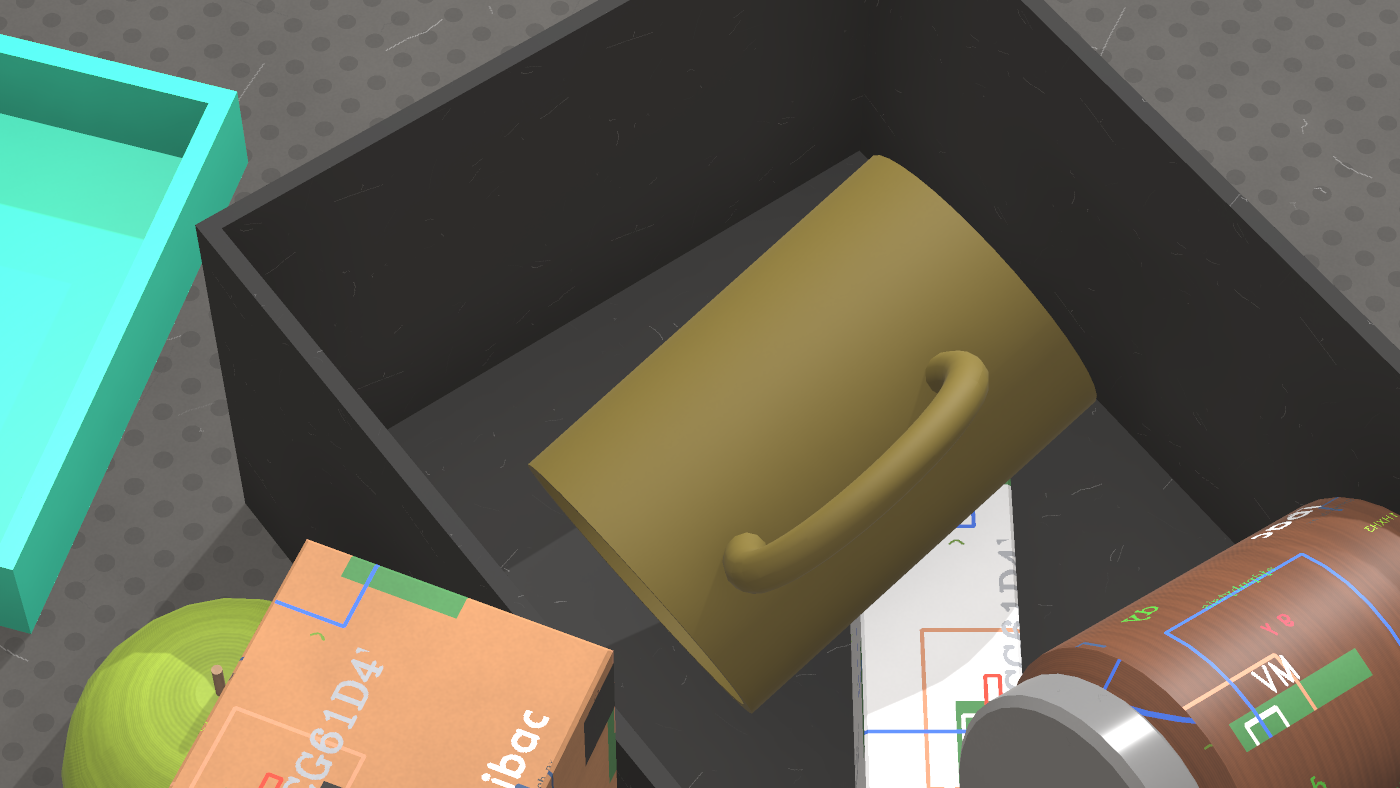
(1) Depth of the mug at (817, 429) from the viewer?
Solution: 83.8 centimetres
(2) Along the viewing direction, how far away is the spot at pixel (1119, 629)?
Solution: 80.6 centimetres
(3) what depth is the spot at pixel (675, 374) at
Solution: 85.3 centimetres
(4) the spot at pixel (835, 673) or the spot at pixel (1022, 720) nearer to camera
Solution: the spot at pixel (1022, 720)
